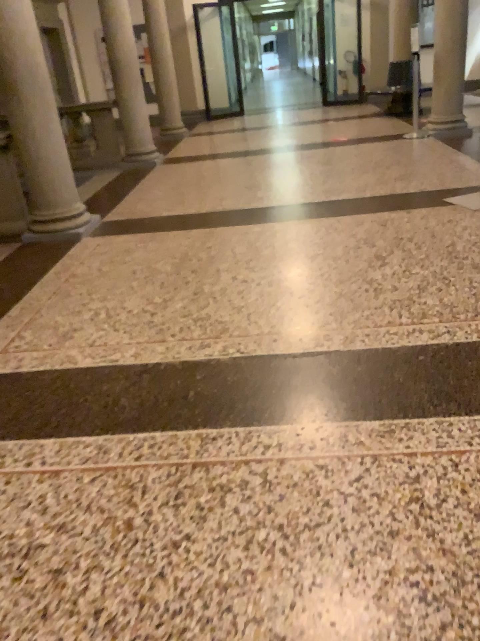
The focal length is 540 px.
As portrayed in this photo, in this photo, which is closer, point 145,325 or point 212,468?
point 212,468

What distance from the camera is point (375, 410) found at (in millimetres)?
2041

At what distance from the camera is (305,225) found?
4.31 metres

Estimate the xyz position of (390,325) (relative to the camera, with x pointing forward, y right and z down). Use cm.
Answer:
(262, 74, 6)

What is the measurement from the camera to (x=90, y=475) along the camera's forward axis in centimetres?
189

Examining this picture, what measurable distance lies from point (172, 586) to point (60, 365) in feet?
4.79

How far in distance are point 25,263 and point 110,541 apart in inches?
123

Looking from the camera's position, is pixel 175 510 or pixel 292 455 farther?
pixel 292 455

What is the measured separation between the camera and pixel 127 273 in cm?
372

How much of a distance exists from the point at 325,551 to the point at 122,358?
4.78ft

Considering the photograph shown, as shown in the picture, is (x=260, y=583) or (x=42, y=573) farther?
(x=42, y=573)

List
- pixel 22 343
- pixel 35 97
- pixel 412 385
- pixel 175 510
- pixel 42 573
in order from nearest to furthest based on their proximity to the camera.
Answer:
pixel 42 573 → pixel 175 510 → pixel 412 385 → pixel 22 343 → pixel 35 97

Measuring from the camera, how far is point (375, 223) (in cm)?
416

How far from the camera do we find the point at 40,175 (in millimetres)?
4465

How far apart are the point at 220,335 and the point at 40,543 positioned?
133cm

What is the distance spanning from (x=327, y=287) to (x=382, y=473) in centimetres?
152

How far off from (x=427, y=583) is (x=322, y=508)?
0.36 m

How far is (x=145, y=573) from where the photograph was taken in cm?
150

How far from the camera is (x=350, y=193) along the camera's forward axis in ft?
16.2

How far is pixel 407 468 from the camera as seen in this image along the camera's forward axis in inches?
68.8

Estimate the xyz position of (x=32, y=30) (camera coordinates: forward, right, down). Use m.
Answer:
(4.09, -1.57, -2.16)

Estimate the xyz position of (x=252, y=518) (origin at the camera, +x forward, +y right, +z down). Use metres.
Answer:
(1.64, 0.04, 0.62)

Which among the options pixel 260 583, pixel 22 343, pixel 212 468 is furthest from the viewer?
pixel 22 343
